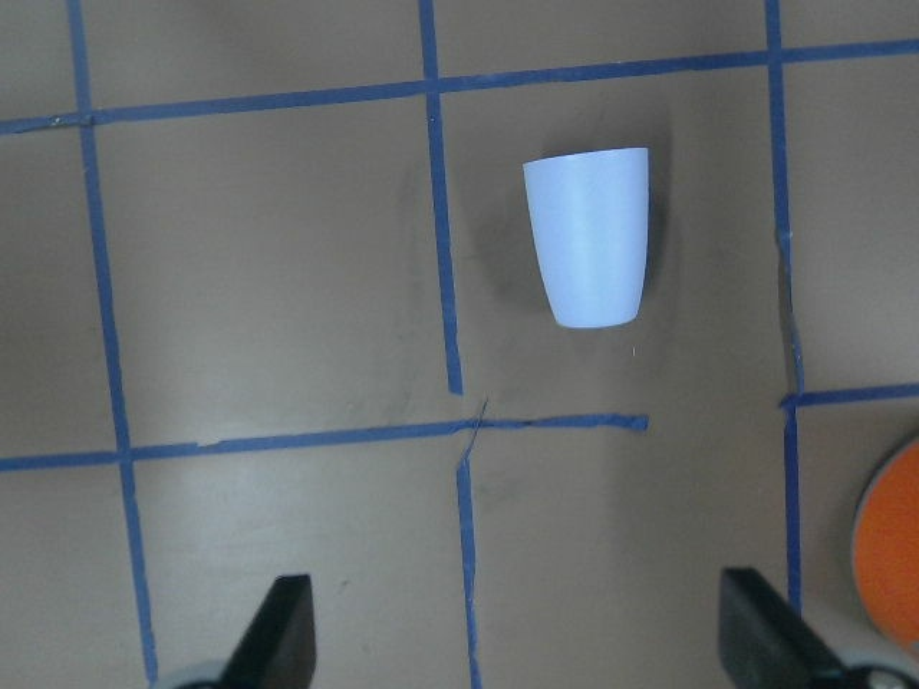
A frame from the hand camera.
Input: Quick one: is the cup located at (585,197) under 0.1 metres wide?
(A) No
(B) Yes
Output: (B) Yes
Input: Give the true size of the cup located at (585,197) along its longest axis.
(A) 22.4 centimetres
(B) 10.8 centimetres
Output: (B) 10.8 centimetres
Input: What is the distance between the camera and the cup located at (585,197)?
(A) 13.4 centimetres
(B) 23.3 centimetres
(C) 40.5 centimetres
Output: (C) 40.5 centimetres
